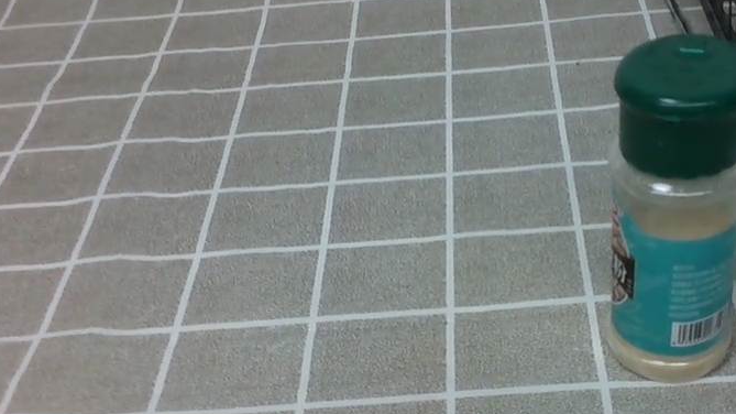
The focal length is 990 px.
How far away from the viewer does the shaker jar at (682,214) sit?
Answer: 263 mm.
If you measured from the camera, how much farther would the spot at pixel (463,142) be than the spot at pixel (699,258)?
Answer: 148 mm.
What is the depth value of the spot at pixel (578,370)?
Answer: 310 mm.
Distance of the spot at pixel (606,296) from the lens?
Answer: 335 mm.
Depth reading at the spot at pixel (122,302)?
Answer: 366 mm.
How far would I have to move to get from the spot at pixel (1,62) to the shaker jar at (682,214) in a straight line?
Answer: 383 mm.
